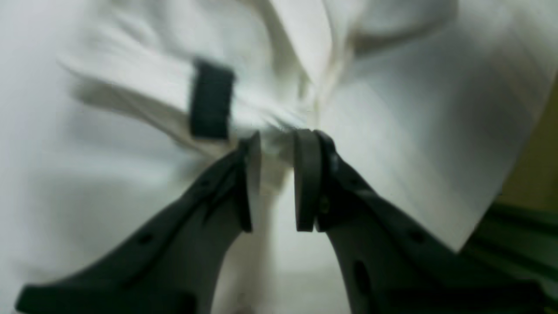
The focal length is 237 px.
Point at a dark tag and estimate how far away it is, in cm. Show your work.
Position in the image: (212, 100)
Endpoints: (207, 139), (214, 64)
Size in the image = √((214 − 207)² + (139 − 64)²) = 75 px
Actual size ≈ 3.9 cm
Depth = focal length × actual size / size in the image = 237 × 3.9 / 75 = 12.3 cm
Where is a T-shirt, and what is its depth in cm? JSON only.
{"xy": [256, 64], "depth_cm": 12.4}
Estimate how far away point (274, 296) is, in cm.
15.7
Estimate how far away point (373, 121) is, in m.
0.16
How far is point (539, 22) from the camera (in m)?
0.16
